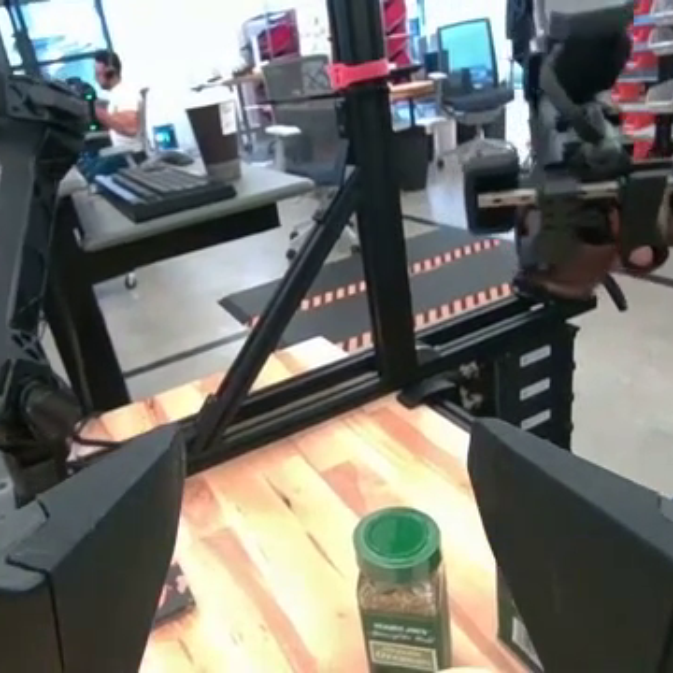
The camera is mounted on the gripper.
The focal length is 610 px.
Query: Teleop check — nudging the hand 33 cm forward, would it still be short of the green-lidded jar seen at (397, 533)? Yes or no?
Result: No
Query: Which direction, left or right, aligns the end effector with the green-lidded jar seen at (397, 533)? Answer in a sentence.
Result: Aligning the TCP with the green-lidded jar seen at (397, 533) requires a shift to the right.
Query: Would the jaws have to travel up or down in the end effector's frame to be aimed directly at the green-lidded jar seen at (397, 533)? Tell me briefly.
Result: It's down.
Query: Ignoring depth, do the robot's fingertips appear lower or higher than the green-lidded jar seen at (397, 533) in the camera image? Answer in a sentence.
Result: The robot's fingertips are higher in the camera image.
